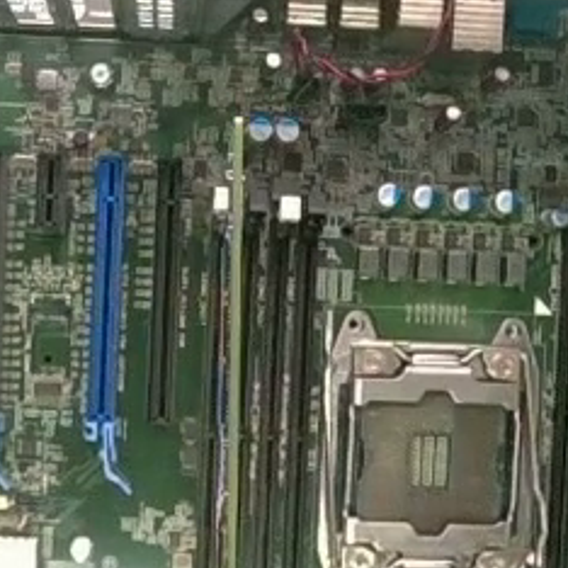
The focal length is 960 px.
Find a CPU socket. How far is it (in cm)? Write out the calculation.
Position in the image: (430, 489)
Edges: (324, 457), (537, 457)
Span in pixels = 537 − 324 = 213 px
Real span ≈ 7.6 cm
Distance = focal length × real span ÷ span in pixels = 960 × 7.6 ÷ 213 = 34.3 cm
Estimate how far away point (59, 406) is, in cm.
33.3
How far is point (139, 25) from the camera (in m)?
0.317
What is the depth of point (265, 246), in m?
0.332
